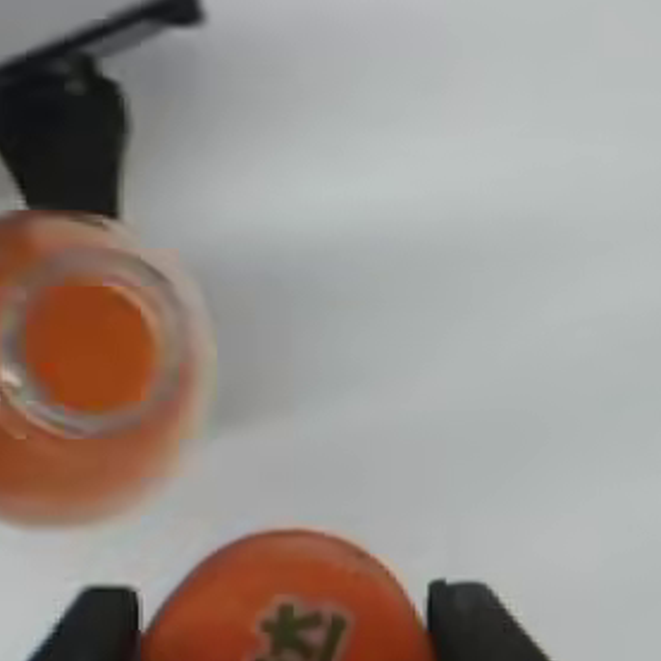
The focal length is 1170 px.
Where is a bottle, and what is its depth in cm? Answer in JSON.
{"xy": [46, 347], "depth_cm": 18.6}
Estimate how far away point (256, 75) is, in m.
0.413
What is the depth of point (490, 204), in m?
0.440
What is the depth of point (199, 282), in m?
0.408
